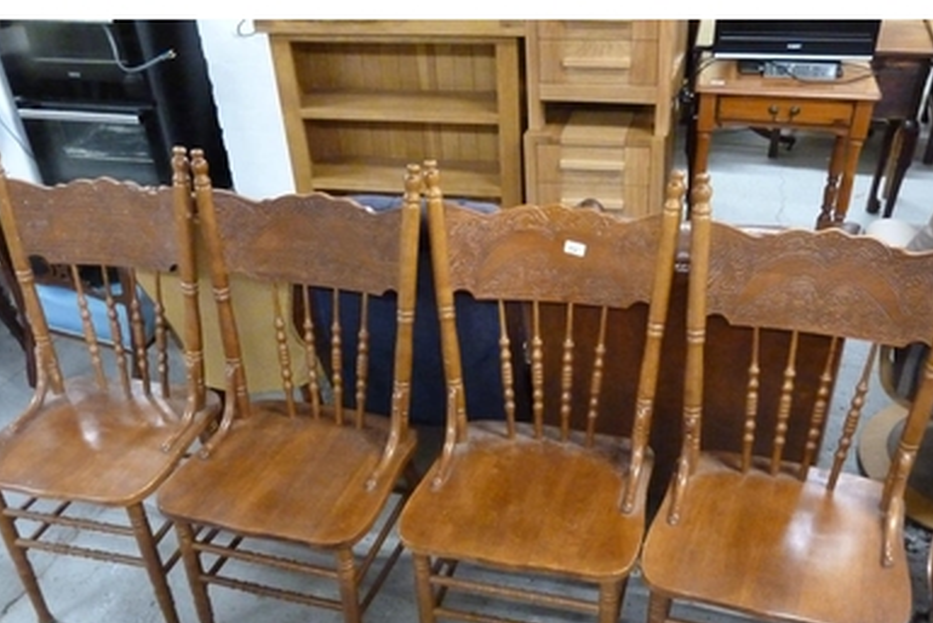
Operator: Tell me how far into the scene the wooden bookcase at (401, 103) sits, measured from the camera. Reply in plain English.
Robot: About 3.15 metres.
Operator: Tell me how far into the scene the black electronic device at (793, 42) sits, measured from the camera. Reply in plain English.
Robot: About 3.03 metres.
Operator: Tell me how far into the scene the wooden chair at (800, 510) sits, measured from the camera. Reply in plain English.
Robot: About 2.06 metres.
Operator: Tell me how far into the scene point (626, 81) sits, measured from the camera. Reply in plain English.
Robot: About 2.84 metres.
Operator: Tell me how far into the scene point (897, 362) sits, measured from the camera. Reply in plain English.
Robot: About 2.46 metres.
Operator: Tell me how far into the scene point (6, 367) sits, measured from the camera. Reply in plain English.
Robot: About 3.28 metres.
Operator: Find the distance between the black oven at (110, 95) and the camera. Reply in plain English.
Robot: Somewhere near 3.43 metres.
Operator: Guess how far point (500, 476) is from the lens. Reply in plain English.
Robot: It's about 2.16 metres away.
